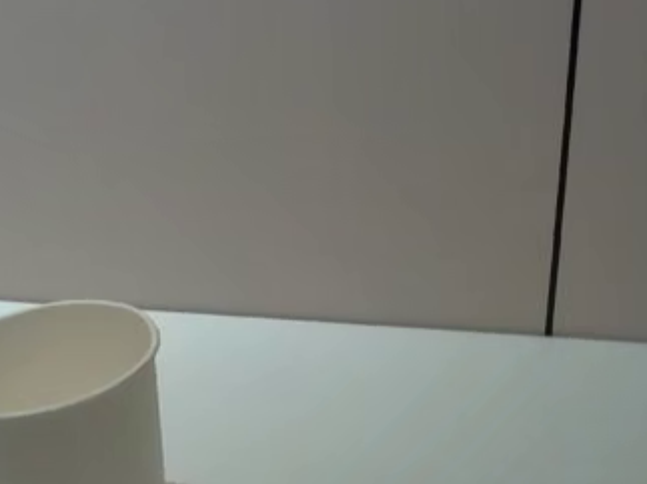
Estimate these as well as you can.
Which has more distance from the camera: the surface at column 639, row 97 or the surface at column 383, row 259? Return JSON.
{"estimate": "surface at column 383, row 259"}
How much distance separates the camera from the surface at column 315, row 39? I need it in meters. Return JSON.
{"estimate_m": 0.471}
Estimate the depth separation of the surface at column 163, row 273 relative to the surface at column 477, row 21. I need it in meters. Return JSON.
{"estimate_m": 0.115}
